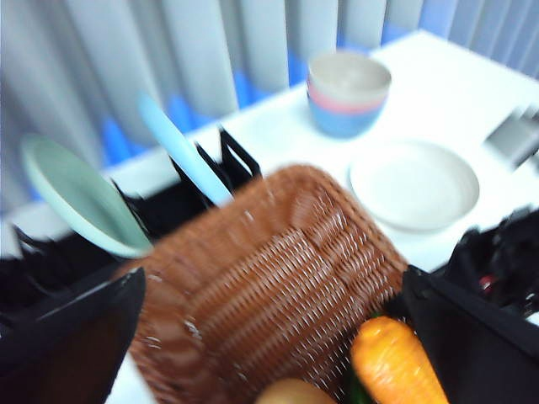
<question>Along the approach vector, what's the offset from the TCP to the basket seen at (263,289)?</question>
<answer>23.4cm.</answer>
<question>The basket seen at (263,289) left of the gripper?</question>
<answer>Yes.</answer>
